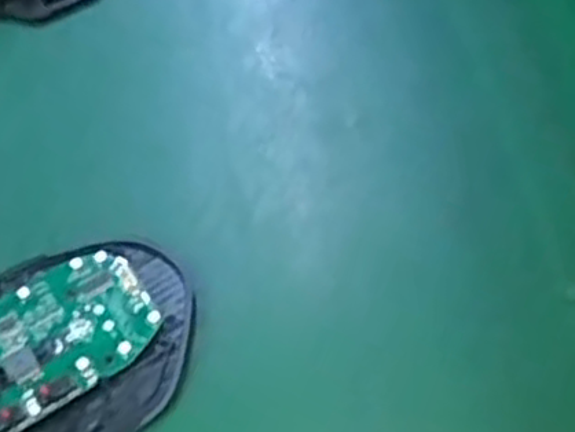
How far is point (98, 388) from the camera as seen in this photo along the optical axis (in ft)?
0.95

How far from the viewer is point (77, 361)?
0.29m

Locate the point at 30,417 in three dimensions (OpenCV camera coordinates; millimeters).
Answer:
(-79, 62, 282)

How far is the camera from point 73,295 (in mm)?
304

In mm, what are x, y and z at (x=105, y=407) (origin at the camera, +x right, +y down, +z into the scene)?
(-58, 61, 288)

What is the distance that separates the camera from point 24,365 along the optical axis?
292 millimetres

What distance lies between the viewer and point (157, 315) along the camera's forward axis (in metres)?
0.30

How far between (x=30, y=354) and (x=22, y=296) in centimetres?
2.2

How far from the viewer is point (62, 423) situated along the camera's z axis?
0.29m

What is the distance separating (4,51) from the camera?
1.254ft

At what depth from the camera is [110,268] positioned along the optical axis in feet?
1.01

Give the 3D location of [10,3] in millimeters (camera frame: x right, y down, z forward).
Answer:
(-118, -91, 385)

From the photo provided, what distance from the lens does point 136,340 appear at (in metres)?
0.29
